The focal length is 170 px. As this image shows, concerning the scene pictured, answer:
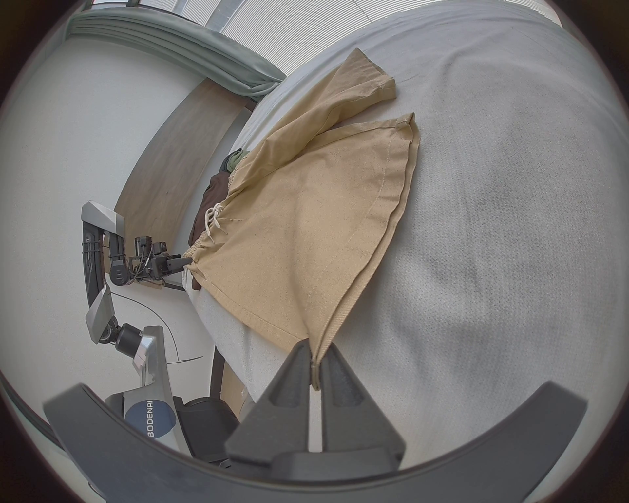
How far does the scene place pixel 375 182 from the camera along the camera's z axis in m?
0.14

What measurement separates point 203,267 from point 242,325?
0.18m

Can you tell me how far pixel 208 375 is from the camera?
89.9 centimetres

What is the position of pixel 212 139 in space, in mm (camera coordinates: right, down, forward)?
(-664, -732, 877)

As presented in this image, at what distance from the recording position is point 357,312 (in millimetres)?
123

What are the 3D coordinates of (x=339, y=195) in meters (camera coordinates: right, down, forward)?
(0.025, -0.055, 0.160)

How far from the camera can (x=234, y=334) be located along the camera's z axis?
0.788ft

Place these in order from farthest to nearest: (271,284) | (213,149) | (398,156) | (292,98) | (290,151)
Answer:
1. (213,149)
2. (292,98)
3. (290,151)
4. (271,284)
5. (398,156)

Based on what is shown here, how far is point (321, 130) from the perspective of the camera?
0.676 feet

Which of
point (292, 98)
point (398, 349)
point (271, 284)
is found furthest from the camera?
point (292, 98)

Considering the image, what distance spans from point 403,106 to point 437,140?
0.08 metres

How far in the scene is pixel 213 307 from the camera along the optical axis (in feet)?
1.11

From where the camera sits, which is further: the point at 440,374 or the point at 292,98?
the point at 292,98

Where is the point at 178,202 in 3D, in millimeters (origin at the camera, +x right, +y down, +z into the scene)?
(-762, -280, 776)

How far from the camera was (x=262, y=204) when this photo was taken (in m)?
0.28

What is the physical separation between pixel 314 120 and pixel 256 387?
364mm

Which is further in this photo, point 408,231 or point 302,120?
point 302,120

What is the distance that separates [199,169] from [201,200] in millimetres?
196

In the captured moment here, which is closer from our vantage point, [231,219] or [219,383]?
[231,219]

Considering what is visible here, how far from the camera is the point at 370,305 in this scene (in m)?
0.12

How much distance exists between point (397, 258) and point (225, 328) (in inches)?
11.75

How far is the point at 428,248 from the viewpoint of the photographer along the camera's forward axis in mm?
101

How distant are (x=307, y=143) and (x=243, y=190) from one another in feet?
0.56
